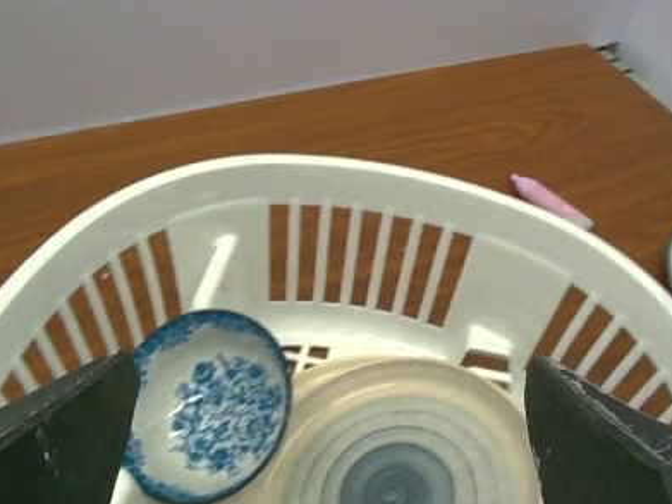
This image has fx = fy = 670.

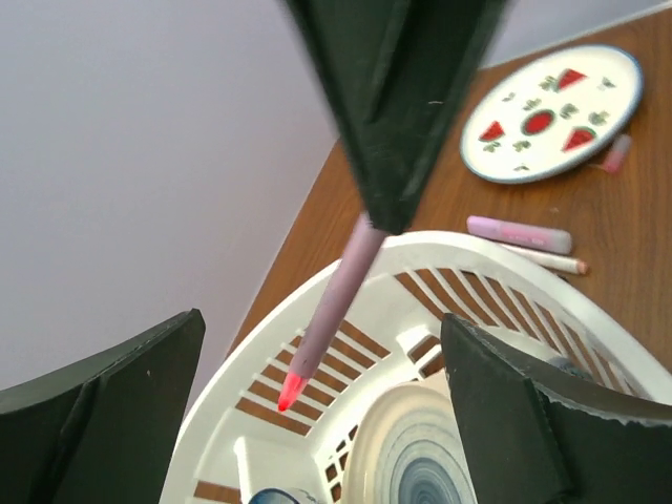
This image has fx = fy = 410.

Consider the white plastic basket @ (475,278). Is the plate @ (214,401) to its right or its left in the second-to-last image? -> left
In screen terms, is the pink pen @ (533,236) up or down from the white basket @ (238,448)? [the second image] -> up
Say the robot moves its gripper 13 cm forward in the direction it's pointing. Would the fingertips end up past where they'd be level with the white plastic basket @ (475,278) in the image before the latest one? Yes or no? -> no
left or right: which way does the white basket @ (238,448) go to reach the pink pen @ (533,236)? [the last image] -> right
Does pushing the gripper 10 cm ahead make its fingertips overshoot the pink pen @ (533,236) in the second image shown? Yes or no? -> no
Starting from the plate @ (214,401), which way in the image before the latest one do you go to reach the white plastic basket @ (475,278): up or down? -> up
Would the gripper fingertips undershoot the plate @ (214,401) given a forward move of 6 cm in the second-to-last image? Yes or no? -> yes
